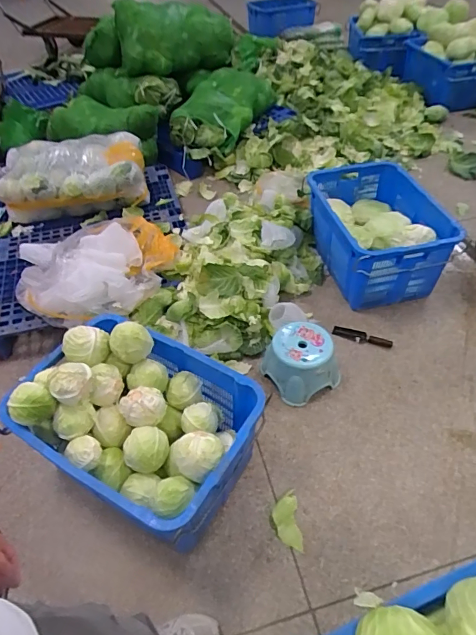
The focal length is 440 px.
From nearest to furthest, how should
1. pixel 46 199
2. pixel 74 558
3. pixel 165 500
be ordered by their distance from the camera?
pixel 165 500 < pixel 74 558 < pixel 46 199

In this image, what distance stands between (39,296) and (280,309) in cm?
96.4

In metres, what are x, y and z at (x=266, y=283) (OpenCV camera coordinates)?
(0.124, -0.147, 1.881)

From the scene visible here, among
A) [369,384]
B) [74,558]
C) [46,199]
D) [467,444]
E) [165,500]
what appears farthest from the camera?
[46,199]

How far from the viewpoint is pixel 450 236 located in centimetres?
174.4

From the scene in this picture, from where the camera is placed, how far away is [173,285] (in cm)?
185.2

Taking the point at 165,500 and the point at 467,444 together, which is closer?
the point at 165,500

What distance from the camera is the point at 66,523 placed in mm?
1349

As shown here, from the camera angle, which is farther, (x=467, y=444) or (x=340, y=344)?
(x=340, y=344)

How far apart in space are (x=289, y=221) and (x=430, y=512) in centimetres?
136.7

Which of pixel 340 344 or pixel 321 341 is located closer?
pixel 321 341

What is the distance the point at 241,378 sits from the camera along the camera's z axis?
128.0cm

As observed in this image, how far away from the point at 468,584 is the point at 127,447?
86.0 centimetres

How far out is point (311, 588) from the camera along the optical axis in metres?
1.216

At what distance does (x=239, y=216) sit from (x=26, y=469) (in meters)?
1.372

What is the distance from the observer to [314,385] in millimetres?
1600

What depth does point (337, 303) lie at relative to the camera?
1.945 metres

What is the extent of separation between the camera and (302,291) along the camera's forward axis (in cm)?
200.7

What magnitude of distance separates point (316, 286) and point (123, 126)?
5.030ft

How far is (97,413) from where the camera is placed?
4.227ft

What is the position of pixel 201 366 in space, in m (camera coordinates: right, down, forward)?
(-0.114, 0.155, 1.371)

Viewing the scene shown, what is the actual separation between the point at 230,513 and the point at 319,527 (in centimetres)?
27.5

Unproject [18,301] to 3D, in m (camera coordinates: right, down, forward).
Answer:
(-0.917, -0.066, 1.819)
